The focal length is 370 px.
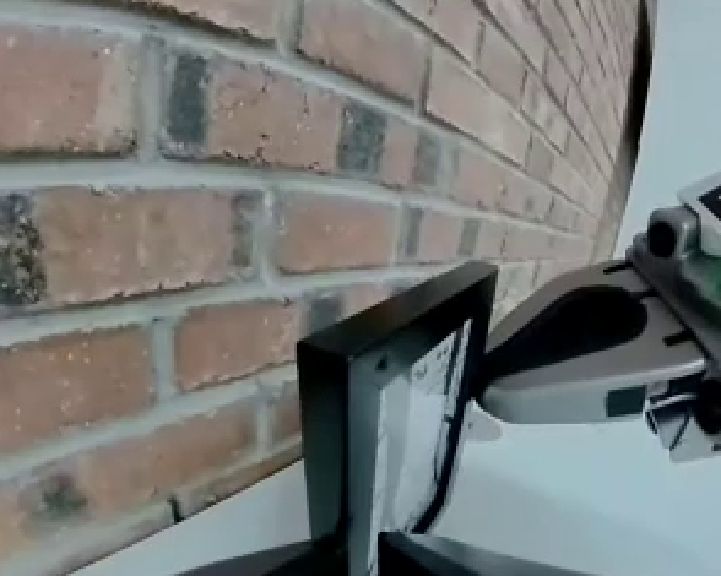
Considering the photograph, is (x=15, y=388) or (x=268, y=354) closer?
(x=15, y=388)

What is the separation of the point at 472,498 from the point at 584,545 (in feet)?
0.302

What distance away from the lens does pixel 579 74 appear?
0.542 metres

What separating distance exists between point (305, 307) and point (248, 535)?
0.147 m

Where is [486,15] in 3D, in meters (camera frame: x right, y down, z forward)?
(0.111, -0.248, 0.295)

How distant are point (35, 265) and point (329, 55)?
176mm

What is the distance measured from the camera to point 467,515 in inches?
8.92

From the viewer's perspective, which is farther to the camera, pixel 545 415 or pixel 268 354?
pixel 268 354

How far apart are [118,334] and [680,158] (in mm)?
1328

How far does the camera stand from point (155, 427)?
167 millimetres

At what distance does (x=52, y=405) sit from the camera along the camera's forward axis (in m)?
0.126

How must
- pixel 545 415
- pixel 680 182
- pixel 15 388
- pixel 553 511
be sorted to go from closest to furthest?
pixel 15 388, pixel 545 415, pixel 553 511, pixel 680 182

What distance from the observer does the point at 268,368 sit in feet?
0.720

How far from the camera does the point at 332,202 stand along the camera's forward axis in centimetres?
22.5

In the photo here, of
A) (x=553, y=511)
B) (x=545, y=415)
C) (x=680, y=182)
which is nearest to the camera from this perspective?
(x=545, y=415)

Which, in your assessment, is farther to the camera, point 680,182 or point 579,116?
point 680,182

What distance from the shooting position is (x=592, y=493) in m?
0.256

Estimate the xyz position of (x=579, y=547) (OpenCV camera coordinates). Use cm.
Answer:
(15.9, 17.9, 20.0)

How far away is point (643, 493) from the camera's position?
25.9 centimetres

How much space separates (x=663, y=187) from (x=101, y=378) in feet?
4.307

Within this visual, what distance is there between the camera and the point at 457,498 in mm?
242

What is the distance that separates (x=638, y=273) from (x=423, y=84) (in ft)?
0.630

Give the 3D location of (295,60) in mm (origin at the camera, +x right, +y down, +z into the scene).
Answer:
(-32, -118, 178)
